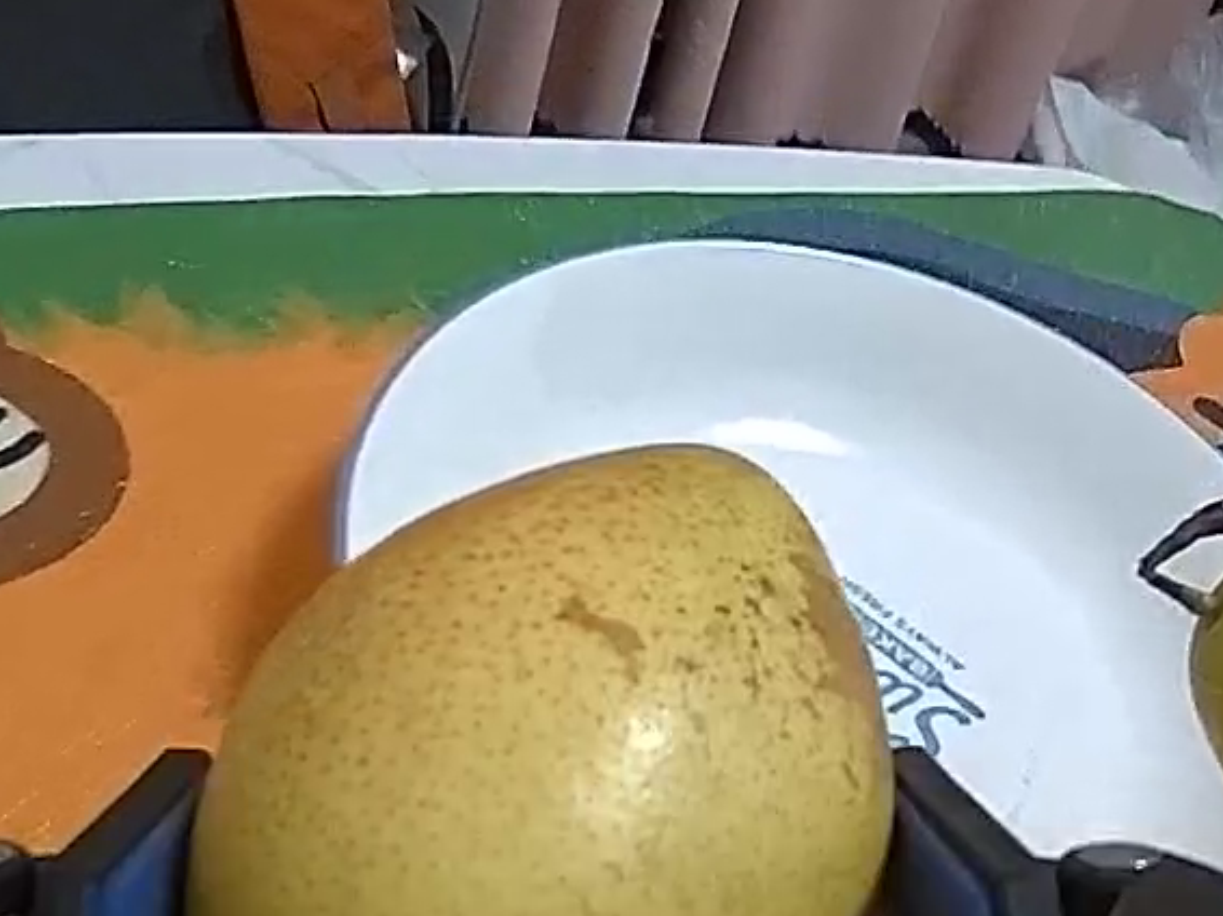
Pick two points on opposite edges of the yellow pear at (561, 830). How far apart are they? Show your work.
Actual span ≈ 5.6 cm
Edges: (196, 817), (891, 843)
Span in pixels = √((891 − 196)² + (843 − 817)²) = 695 px
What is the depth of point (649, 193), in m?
0.46
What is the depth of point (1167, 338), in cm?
45.9
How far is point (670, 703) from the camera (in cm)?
11.9
